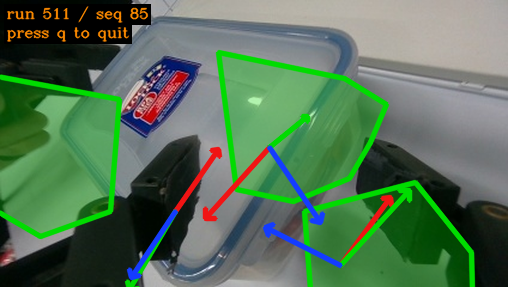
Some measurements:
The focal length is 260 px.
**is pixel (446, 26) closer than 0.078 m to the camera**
no

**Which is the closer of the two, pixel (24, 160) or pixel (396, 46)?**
pixel (396, 46)

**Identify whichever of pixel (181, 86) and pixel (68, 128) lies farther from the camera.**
pixel (68, 128)

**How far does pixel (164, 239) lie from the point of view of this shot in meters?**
approx. 0.070 m

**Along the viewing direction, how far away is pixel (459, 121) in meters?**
approx. 0.138 m

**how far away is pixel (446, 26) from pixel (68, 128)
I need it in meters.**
approx. 0.259 m

